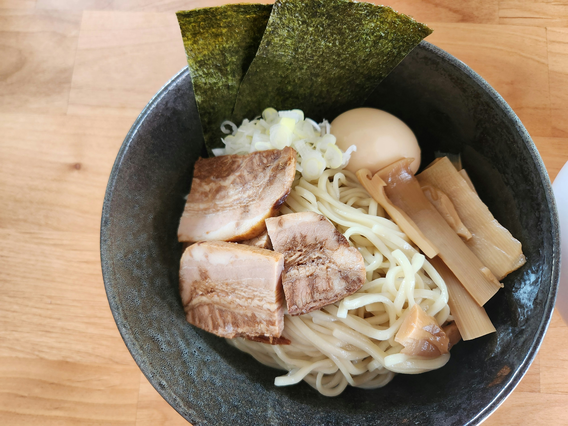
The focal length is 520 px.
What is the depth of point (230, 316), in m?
0.239
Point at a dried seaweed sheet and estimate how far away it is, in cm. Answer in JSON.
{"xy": [220, 57], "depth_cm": 24.2}
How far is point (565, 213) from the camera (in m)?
0.235
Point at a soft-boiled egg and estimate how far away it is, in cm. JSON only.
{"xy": [375, 138], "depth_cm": 25.5}
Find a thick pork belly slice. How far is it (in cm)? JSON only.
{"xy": [236, 195], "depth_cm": 25.4}
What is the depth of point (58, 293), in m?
0.281
